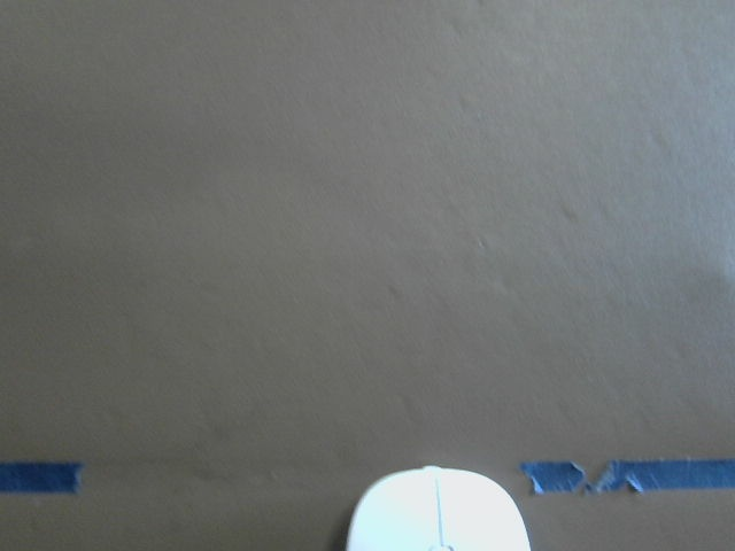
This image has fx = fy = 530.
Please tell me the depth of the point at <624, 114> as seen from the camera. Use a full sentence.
The distance from the camera to the point at <624, 114> is 19.0 centimetres.
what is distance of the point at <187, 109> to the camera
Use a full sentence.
In camera coordinates, the point at <187, 109> has a depth of 18.2 centimetres.
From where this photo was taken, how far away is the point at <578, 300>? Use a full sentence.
Looking through the camera, the point at <578, 300> is about 18.3 centimetres away.
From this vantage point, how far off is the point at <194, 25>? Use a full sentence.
The scene depth at the point at <194, 25> is 18.5 centimetres.
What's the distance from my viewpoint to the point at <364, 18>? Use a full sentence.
The point at <364, 18> sits 18.8 centimetres from the camera.
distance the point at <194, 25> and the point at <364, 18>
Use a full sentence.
In the real scene, the point at <194, 25> and the point at <364, 18> are separated by 5.9 centimetres, point to point.
